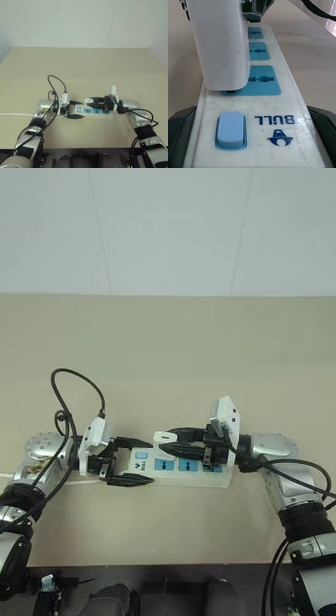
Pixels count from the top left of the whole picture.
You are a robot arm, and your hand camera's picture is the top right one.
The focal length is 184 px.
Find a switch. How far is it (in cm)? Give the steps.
Location: (230, 131)
Edge pixels: (216, 130), (245, 130)
Size in pixels = 245 - 216 = 29 px
Actual size ≈ 1.2 cm
Depth = focal length * actual size / size in pixels = 184 * 1.2 / 29 = 7.6 cm
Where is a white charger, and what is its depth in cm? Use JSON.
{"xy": [218, 38], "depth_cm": 7.7}
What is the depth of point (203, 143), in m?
0.074
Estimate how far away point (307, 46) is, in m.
0.235
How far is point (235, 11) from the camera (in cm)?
7.1
